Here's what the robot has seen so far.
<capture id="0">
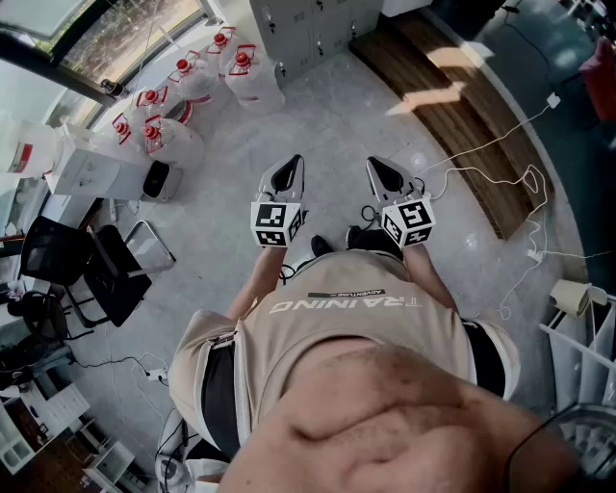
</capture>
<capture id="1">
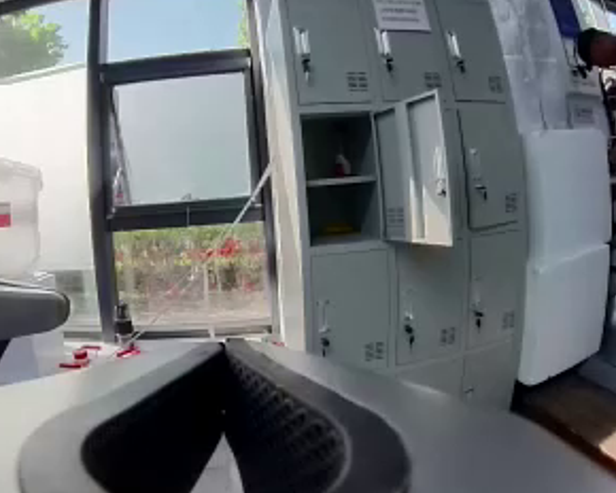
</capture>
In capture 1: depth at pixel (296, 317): 117 cm
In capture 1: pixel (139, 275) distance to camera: 163 cm
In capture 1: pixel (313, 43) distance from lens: 93 cm
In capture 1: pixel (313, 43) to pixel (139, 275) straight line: 146 cm
